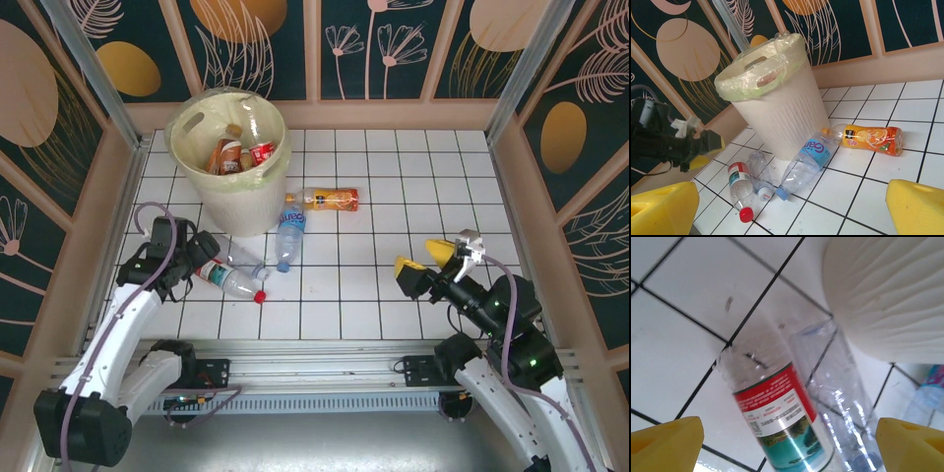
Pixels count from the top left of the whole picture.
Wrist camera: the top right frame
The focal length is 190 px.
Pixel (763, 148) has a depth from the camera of 70.7cm.
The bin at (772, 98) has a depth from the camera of 45.4cm.
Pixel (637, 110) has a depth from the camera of 38.2cm.
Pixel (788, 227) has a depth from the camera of 41.6cm.
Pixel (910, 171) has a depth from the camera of 39.6cm.
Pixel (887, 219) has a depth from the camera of 34.5cm.
